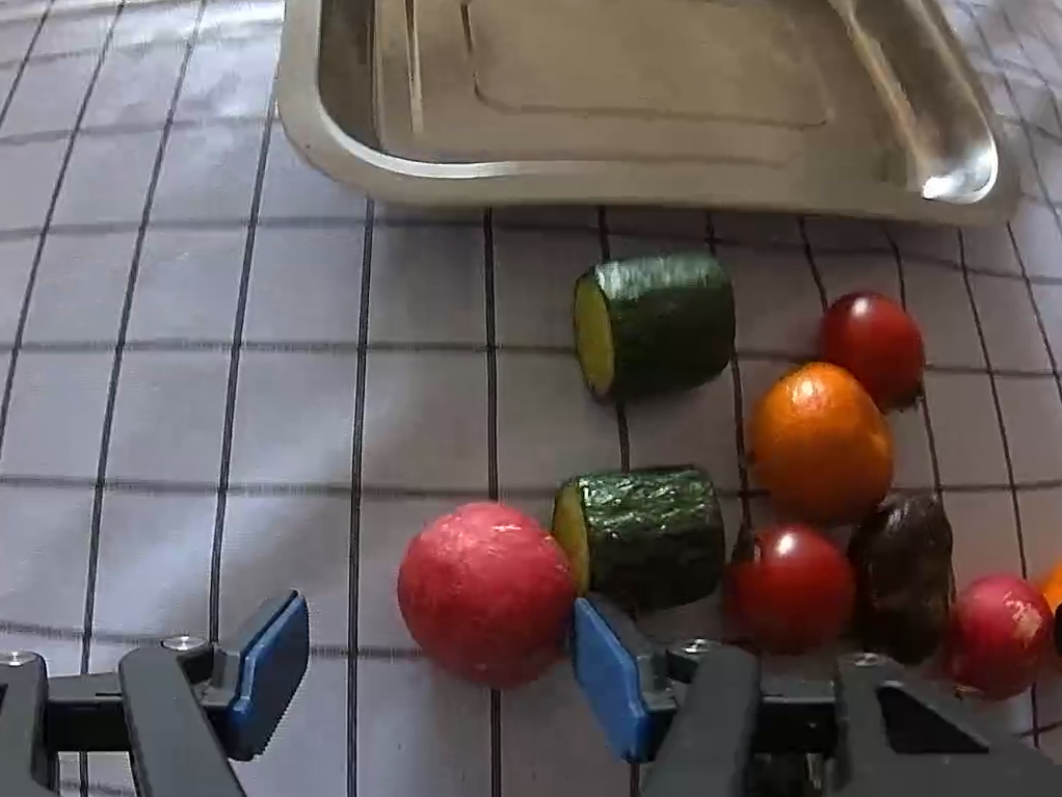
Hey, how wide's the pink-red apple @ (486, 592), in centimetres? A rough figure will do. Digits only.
4
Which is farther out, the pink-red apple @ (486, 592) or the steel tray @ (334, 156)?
steel tray
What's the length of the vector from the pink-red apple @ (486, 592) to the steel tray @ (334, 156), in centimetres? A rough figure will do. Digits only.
12
